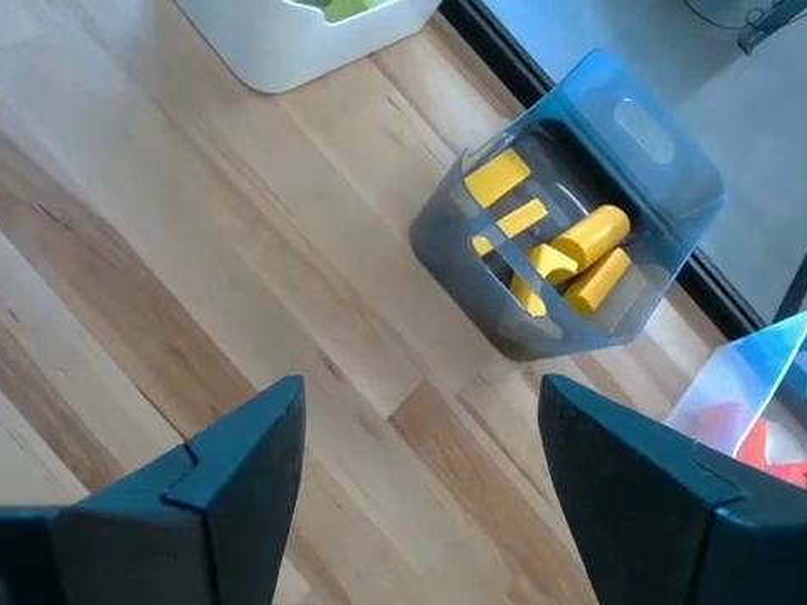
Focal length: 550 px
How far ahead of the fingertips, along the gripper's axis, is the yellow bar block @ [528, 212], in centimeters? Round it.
27 cm

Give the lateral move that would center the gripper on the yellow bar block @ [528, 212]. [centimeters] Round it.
right 9 cm

